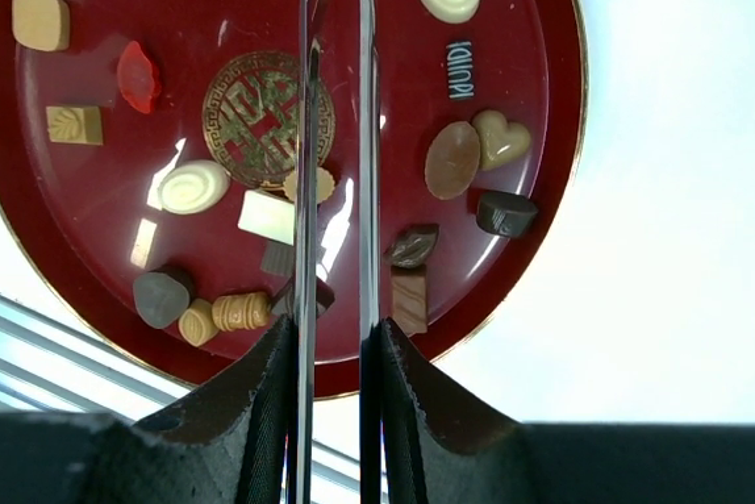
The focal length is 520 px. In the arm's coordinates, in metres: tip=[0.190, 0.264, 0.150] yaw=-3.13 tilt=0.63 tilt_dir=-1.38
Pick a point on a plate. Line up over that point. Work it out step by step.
Plate: at (213, 19)
Where the gripper would land: (373, 234)
Gap right in the image ≈ -0.081 m
Gap up in the image ≈ 0.109 m
Image right, in the arm's axes = (cos(yaw), sin(yaw)) = (cos(-3.13), sin(-3.13)) = (-1.000, -0.012)
Image up, in the arm's axes = (-sin(yaw), cos(yaw)) = (0.012, -1.000)
Move = gap right × image right + gap up × image up = -0.081 × (-1.000, -0.012) + 0.109 × (0.012, -1.000) = (0.082, -0.108) m
Goal = tip + move = (0.190, 0.264) + (0.082, -0.108) = (0.272, 0.156) m
Distance to move = √(0.082² + (-0.108)²) = 0.136 m
Lined up before the move (within 0.02 m)? 0.136 ≥ 0.02, so no
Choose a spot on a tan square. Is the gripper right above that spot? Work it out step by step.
Tan square: at (41, 15)
Where the gripper would land: (373, 234)
Gap right in the image ≈ -0.165 m
Gap up in the image ≈ 0.110 m
Image right, in the arm's axes = (cos(yaw), sin(yaw)) = (cos(-3.13), sin(-3.13)) = (-1.000, -0.012)
Image up, in the arm's axes = (-sin(yaw), cos(yaw)) = (0.012, -1.000)
Move = gap right × image right + gap up × image up = -0.165 × (-1.000, -0.012) + 0.110 × (0.012, -1.000) = (0.166, -0.108) m
Goal = tip + move = (0.190, 0.264) + (0.166, -0.108) = (0.356, 0.156) m
Distance to move = √(0.166² + (-0.108)²) = 0.198 m
Lined up (within 0.02 m)? 0.198 ≥ 0.02, so no
